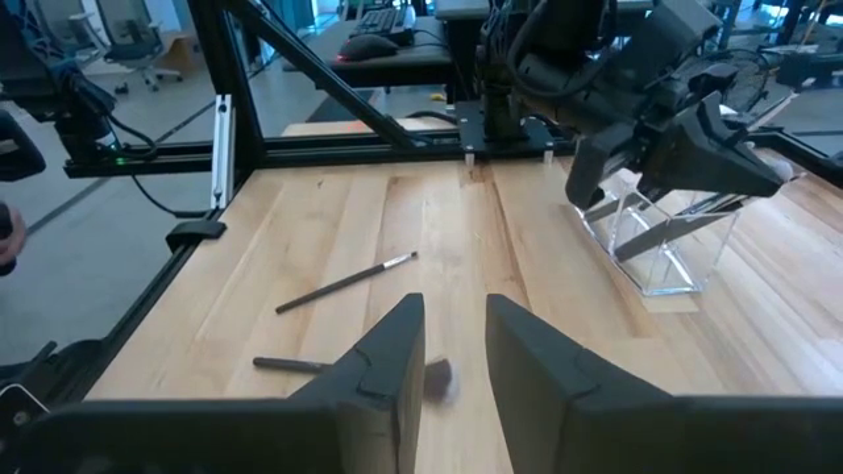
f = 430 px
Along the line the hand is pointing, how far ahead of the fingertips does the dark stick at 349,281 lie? about 25.4 centimeters
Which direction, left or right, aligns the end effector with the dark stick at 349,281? left
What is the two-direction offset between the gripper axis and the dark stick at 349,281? 7.3 centimeters left and 11.6 centimeters down
